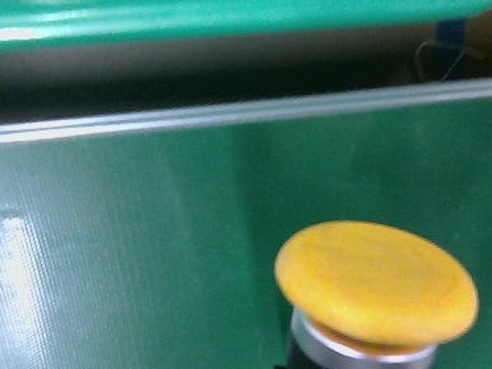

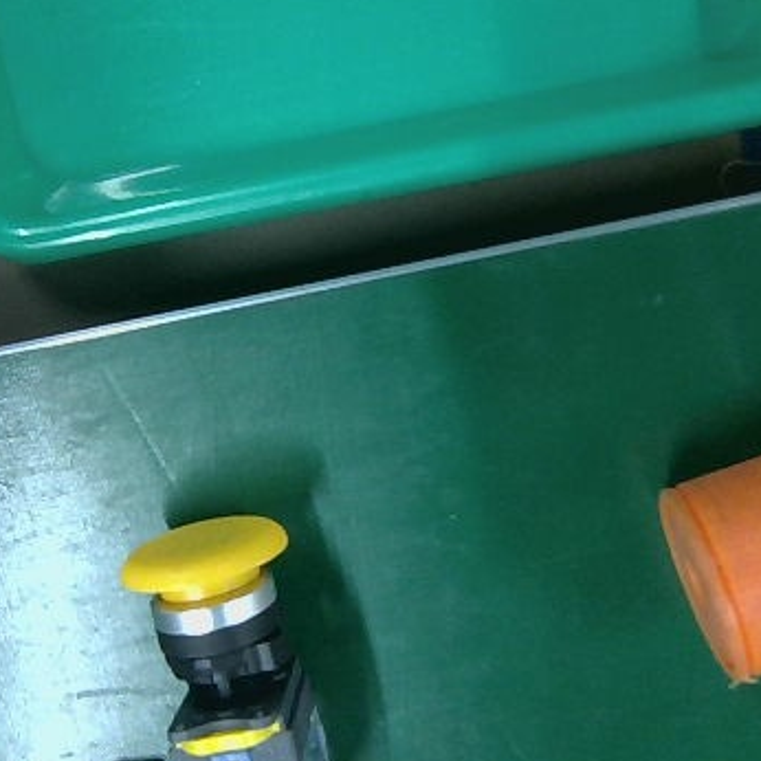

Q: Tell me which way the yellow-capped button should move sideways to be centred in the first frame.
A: left
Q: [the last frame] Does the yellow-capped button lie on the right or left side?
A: left
